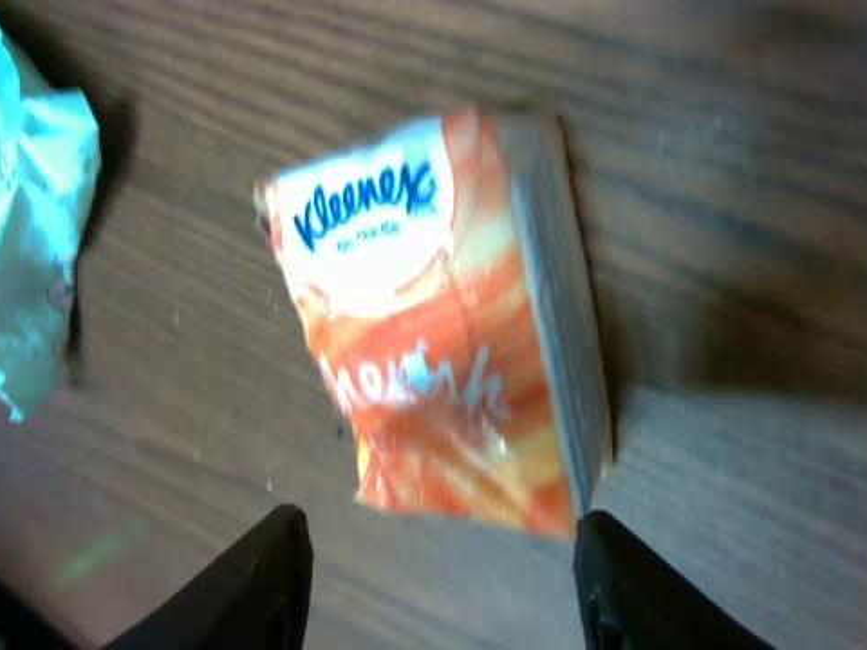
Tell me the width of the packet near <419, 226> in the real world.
2.0 inches.
